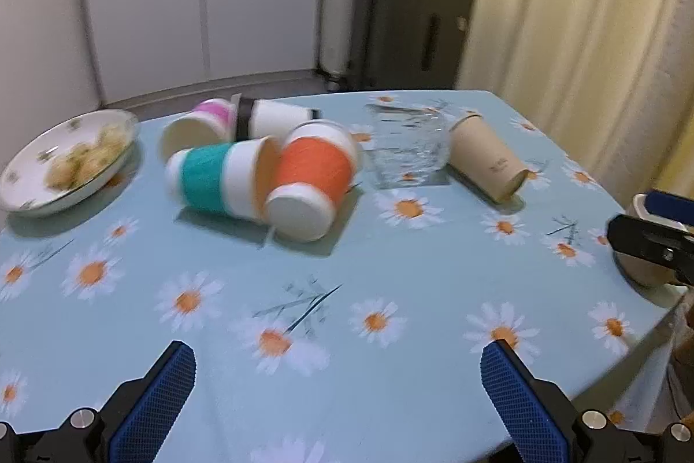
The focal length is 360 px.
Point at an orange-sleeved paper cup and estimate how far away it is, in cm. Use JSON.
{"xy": [320, 157], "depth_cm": 29.0}
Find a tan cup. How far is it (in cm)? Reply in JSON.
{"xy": [481, 157], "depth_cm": 34.7}
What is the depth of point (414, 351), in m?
0.242
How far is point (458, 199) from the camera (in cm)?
36.3
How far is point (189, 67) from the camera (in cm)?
132.6
